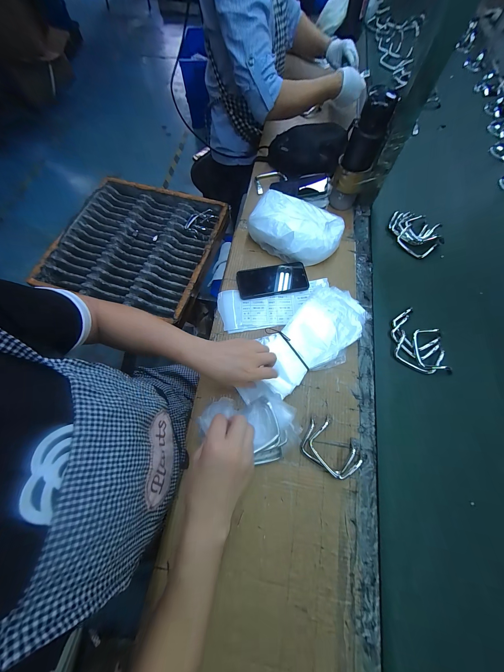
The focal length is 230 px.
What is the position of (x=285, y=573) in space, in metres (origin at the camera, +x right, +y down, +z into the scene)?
(0.052, 0.372, 0.362)

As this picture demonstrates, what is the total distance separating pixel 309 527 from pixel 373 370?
311 mm

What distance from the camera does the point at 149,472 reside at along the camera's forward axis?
0.914 feet

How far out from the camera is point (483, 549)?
407 millimetres

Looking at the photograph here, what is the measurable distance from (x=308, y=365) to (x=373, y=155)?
50.4 cm

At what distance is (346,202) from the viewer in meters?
0.65

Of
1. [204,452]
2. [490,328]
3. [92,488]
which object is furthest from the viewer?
[490,328]

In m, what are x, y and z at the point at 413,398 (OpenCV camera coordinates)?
(0.338, 0.130, 0.484)

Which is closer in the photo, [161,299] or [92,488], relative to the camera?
[92,488]

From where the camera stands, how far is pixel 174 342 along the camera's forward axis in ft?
1.22

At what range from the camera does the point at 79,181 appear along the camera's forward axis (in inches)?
80.57

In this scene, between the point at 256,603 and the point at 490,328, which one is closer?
the point at 256,603

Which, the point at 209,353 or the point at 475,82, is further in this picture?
the point at 475,82

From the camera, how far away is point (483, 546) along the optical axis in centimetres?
40.9

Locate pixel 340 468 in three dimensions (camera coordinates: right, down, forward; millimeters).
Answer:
(159, 238, 415)

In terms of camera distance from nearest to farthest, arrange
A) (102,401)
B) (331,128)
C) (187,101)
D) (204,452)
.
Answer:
(102,401)
(204,452)
(331,128)
(187,101)

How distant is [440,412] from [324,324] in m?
0.31

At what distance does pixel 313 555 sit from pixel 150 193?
1.20m

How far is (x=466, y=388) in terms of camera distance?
516mm

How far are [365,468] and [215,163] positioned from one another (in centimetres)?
118.3

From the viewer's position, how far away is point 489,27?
1.03 metres

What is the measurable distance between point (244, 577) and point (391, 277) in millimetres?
669

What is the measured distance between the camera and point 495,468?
45.1cm
